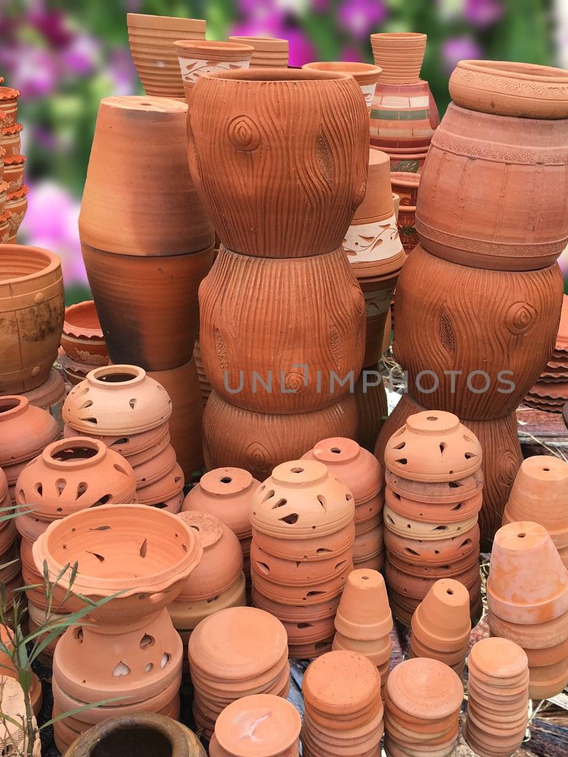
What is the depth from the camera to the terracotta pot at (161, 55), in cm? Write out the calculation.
Edges: (165, 16), (165, 97)
Physical size across the view ≈ 30.1 cm
Size in pixels = 97 − 16 = 81 px
Focal length ≈ 760 px
Distance from the camera = focal length × physical size ÷ size in pixels = 760 × 30.1 ÷ 81 = 282.4 cm
